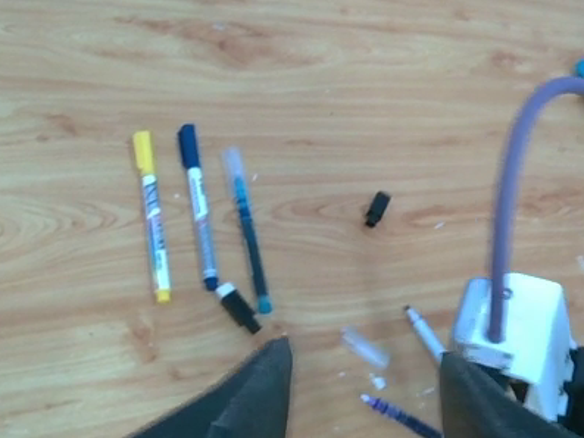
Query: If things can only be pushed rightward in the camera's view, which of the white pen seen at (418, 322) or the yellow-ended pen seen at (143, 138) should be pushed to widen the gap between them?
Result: The white pen.
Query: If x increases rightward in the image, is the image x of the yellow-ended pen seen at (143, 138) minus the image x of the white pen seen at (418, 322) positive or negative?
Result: Negative.
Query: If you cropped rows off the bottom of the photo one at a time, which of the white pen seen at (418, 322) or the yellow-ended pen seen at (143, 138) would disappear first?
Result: The white pen.
